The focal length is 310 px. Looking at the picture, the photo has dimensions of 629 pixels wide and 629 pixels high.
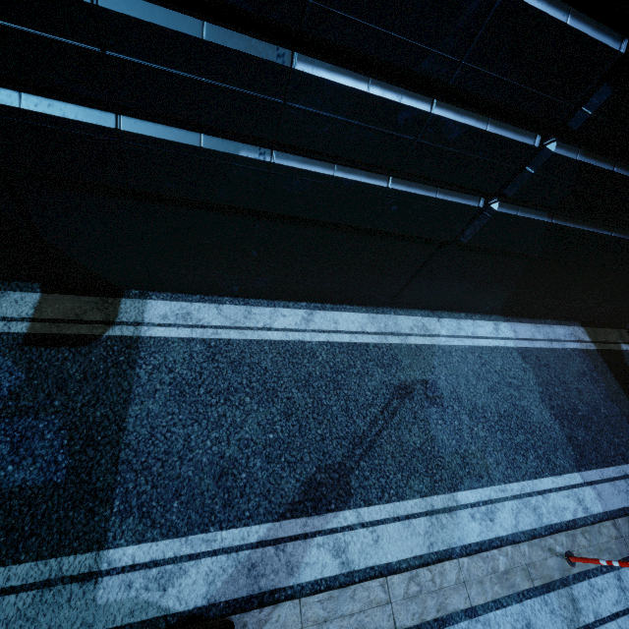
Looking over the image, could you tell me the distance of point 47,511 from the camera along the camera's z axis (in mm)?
3678

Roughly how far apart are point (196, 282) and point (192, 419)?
2.27 meters

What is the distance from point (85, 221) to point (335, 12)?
376 centimetres

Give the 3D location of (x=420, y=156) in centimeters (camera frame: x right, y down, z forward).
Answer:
(124, -186, 371)

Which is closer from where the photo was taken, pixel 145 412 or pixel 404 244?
pixel 145 412

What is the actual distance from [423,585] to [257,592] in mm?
2343

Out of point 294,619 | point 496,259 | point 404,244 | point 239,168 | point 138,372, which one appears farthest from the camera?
point 496,259

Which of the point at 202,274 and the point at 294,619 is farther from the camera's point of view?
the point at 202,274

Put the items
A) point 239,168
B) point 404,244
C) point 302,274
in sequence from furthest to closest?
point 302,274 → point 404,244 → point 239,168

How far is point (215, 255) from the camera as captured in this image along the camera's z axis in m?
4.95

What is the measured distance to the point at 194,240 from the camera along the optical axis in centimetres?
464

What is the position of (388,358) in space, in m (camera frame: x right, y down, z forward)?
(1.51, 0.89, 6.39)

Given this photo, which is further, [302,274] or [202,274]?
[302,274]

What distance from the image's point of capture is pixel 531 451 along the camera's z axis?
626 cm

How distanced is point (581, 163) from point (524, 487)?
543 centimetres

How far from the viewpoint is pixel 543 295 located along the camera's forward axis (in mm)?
7512

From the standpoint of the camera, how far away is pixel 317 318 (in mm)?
6355

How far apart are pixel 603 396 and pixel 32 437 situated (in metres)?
11.4

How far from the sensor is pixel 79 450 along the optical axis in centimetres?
406

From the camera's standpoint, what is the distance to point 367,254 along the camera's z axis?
213 inches

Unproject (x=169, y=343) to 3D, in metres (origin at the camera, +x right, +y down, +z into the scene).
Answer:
(-2.38, 0.48, 5.16)

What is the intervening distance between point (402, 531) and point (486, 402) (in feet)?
10.7

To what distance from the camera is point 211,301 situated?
582 centimetres
